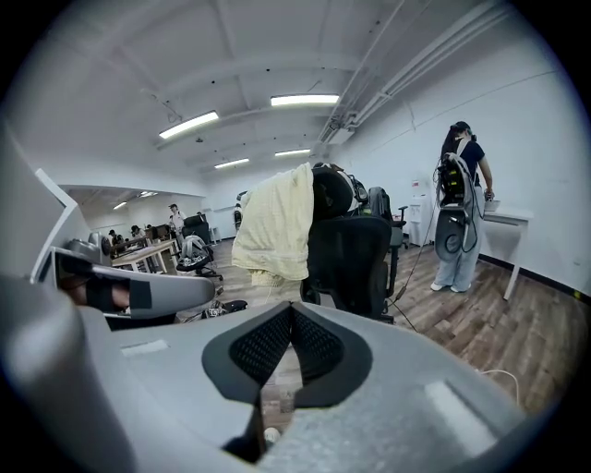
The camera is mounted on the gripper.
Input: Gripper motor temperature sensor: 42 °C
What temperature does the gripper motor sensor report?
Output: The gripper motor sensor reports 42 °C.
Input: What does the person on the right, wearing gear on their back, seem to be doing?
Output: They seem to be working with their hands at a tabletop.
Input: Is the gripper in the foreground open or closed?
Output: The gripper looks closed, with its fingertips meeting.
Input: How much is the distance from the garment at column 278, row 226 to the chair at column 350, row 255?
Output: 0.30 m
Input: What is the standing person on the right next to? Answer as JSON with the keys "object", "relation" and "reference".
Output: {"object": "person", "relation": "next to", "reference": "white table"}
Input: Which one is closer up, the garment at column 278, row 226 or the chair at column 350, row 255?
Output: the garment
